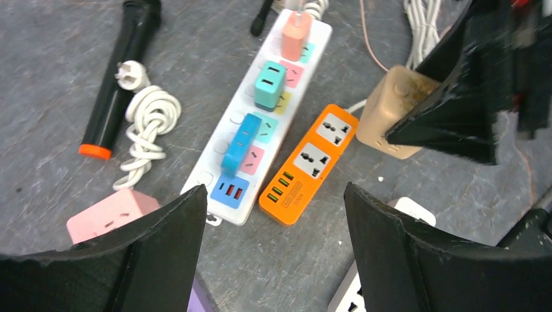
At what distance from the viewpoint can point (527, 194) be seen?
369mm

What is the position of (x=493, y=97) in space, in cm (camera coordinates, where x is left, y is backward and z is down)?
(-11.4, -14.9, -3.2)

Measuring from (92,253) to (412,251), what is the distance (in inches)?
3.12

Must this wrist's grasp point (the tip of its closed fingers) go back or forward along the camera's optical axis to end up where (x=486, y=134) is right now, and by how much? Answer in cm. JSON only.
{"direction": "forward", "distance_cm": 2.8}

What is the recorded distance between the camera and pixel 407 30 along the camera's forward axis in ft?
1.45

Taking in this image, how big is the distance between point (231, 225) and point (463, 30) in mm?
288

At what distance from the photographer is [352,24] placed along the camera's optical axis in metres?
0.44

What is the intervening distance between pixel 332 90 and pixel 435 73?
0.17 metres

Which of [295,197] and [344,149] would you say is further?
[344,149]

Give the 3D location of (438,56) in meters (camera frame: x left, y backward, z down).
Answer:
(-0.128, -0.226, -0.081)

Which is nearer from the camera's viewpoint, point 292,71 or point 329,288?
point 329,288

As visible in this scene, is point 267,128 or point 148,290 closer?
point 148,290

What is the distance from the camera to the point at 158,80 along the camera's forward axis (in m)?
0.39

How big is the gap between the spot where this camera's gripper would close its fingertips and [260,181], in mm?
174

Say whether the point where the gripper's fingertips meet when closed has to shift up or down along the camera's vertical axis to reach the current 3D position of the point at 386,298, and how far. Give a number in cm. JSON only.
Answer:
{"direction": "down", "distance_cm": 2.9}

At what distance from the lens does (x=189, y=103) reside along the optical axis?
37.9 centimetres

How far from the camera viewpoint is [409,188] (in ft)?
1.18

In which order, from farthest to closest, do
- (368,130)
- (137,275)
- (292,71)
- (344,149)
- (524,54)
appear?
(292,71)
(344,149)
(368,130)
(524,54)
(137,275)

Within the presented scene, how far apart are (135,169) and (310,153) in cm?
19.8

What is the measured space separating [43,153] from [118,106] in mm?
111

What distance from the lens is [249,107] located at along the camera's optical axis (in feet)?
1.14

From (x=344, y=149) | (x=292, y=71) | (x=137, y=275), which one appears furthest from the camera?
(x=292, y=71)

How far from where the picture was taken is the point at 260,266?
1.053ft

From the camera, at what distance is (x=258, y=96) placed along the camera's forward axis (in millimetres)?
323

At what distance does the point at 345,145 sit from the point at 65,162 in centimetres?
34.4

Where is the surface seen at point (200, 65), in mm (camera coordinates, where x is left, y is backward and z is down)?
(113, -398, -130)

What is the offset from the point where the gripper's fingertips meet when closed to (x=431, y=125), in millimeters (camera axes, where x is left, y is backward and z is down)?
(-112, -54, -41)
